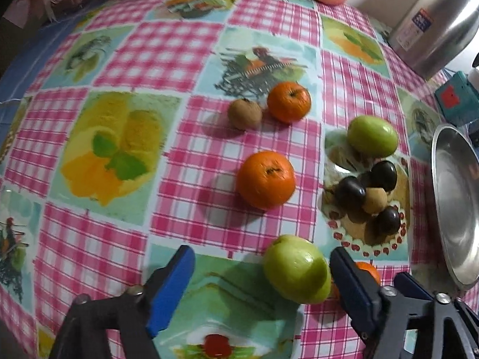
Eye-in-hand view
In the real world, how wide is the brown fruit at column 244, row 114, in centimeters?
2.8 centimeters
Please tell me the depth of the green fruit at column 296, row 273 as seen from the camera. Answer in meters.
0.114 meters
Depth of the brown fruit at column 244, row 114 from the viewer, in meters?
0.148 meters
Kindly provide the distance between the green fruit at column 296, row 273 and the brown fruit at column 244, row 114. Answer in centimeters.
11.5 centimeters
